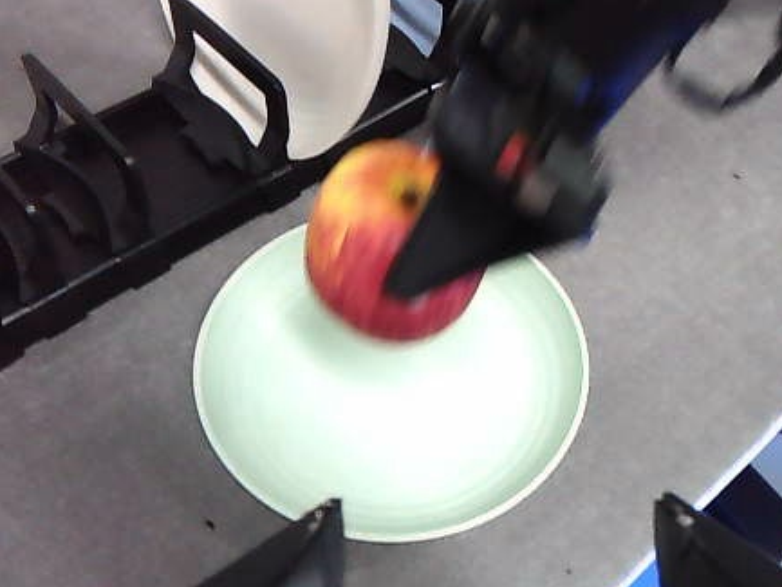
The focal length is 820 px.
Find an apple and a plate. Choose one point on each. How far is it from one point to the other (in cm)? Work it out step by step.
Apple: pixel (383, 250), depth ≈ 29.5 cm
Plate: pixel (389, 385), depth ≈ 43.8 cm
Difference in the image plane ≈ 5.6 cm
Depth difference = 43.8 - 29.5 = 14.3 cm
Straight-line distance = √(difference in the image plane² + depth difference²) = √(5.6² + 14.3²) = 15.4 cm
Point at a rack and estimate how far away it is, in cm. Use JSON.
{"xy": [93, 197], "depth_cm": 45.9}
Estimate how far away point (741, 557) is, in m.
0.11
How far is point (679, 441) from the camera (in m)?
0.44
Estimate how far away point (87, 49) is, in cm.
56.1
